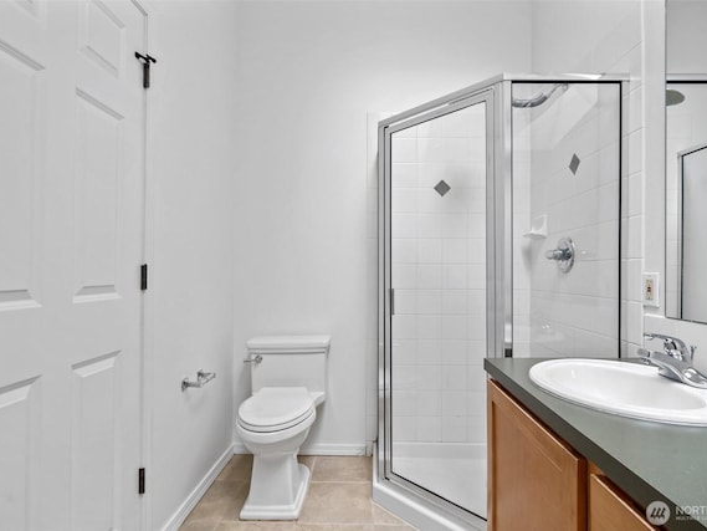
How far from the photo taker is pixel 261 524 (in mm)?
1617

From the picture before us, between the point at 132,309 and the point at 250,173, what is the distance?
1.27 metres

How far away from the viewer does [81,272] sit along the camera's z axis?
3.59ft

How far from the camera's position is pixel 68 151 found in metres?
1.04

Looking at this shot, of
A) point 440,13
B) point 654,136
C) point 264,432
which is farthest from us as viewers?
point 440,13

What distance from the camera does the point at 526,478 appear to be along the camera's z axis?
32.5 inches

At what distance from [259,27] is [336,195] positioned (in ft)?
3.89

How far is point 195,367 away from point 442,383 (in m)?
1.24

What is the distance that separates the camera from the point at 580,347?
1505 millimetres

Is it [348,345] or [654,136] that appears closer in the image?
[654,136]

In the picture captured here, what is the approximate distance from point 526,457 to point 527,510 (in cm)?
11

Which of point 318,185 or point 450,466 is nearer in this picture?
point 450,466

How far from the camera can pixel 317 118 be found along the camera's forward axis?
2.32 m

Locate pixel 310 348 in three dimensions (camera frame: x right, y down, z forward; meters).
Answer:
(-0.25, 0.48, 2.11)

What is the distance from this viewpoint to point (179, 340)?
1.64 m

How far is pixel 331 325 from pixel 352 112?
4.45 feet

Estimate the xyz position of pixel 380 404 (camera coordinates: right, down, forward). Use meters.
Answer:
(0.14, 0.73, 1.90)

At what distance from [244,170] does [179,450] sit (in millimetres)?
1598

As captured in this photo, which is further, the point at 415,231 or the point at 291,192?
the point at 291,192

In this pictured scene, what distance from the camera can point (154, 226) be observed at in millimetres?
1456

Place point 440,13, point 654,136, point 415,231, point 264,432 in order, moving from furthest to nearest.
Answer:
point 440,13 → point 415,231 → point 264,432 → point 654,136

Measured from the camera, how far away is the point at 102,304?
1.18 meters

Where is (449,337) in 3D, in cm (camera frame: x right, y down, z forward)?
(49, 37, 183)
